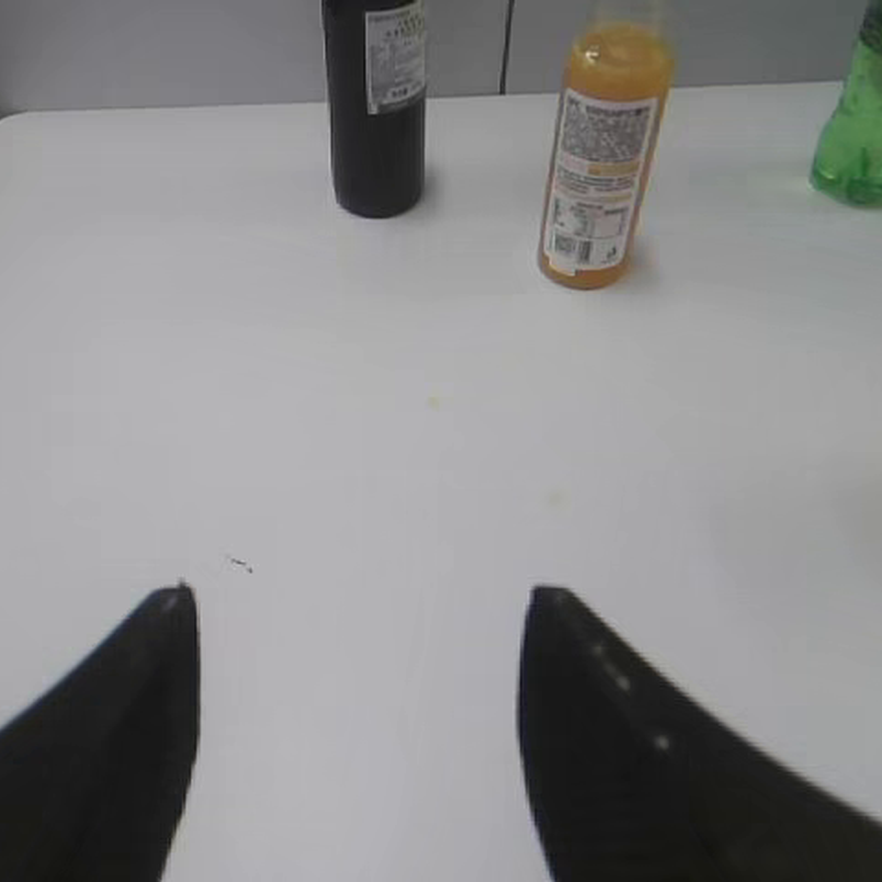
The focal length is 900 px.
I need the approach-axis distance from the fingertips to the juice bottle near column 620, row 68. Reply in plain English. Roughly 349 mm.
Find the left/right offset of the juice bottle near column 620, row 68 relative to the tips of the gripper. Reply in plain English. Should be 124 mm to the right.
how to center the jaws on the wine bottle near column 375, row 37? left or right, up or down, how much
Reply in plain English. The move is 13 mm to the right and 92 mm up.
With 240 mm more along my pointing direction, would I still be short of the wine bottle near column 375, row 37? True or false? True
